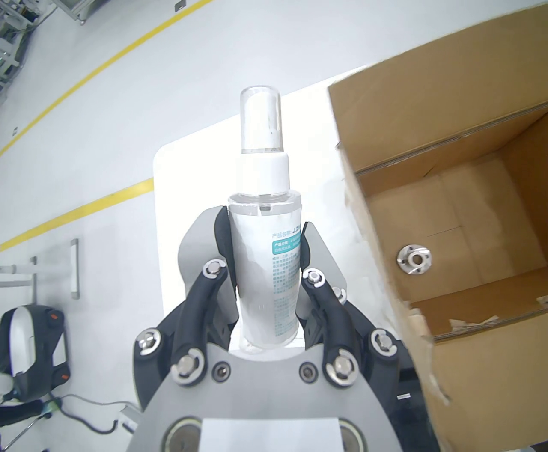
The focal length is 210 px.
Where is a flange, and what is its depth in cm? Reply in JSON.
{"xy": [413, 258], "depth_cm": 37.2}
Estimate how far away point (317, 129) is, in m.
0.440
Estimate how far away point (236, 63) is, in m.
1.235
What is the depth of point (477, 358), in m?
0.209
